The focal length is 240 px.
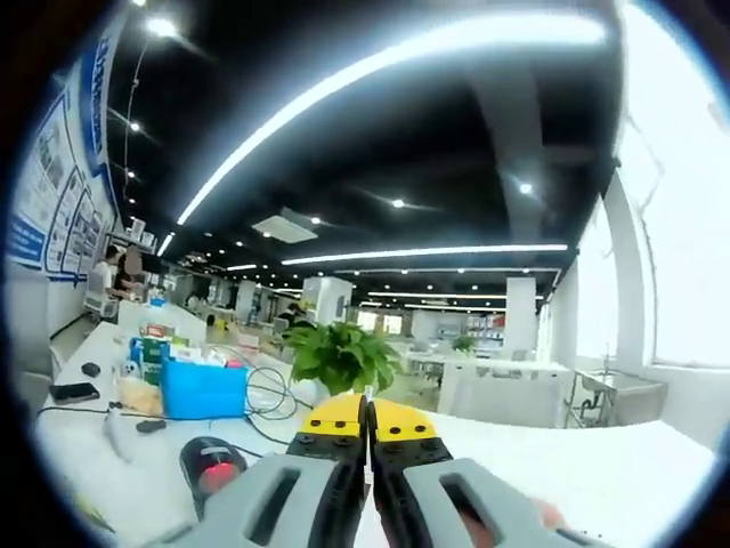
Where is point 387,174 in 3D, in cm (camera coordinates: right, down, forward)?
(9.7, -127.4, 264.8)

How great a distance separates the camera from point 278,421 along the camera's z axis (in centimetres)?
54.5

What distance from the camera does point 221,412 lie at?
0.442 meters

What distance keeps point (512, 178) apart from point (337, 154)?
200.1 centimetres

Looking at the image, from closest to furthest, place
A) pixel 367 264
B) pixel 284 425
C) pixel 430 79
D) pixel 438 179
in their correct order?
1. pixel 284 425
2. pixel 430 79
3. pixel 438 179
4. pixel 367 264

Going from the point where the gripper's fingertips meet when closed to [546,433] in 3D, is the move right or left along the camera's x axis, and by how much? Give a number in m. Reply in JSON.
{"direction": "right", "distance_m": 0.535}

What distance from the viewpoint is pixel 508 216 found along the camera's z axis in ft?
9.468

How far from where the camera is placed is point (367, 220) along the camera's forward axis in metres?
3.672

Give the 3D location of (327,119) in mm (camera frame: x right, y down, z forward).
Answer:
(-503, -1607, 1953)

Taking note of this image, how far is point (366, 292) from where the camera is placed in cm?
459.9

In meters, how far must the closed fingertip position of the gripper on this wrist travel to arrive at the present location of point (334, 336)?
0.564

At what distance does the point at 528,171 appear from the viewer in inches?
81.05

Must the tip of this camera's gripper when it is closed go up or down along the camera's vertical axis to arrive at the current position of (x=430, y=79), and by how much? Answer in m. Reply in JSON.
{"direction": "up", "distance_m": 1.700}

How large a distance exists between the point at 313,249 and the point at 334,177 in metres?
2.002

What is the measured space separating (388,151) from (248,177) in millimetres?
2067

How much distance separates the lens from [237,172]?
278.2cm

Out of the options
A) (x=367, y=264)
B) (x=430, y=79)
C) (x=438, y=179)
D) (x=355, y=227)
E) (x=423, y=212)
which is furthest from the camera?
(x=367, y=264)

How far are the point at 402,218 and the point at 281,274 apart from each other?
280.1 cm

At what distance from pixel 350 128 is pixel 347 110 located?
9.38 inches

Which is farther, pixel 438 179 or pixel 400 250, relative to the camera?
pixel 400 250

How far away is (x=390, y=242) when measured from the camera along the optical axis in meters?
4.208

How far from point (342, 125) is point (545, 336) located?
19.292 feet

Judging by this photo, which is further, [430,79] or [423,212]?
[423,212]

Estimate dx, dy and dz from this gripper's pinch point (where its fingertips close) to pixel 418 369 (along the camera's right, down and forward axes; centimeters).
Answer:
(68.3, 148.7, 395.7)

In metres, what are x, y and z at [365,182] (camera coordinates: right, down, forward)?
(-0.168, -1.256, 2.845)

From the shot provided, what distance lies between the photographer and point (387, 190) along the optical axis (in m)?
2.931

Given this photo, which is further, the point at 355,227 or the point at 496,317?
the point at 496,317
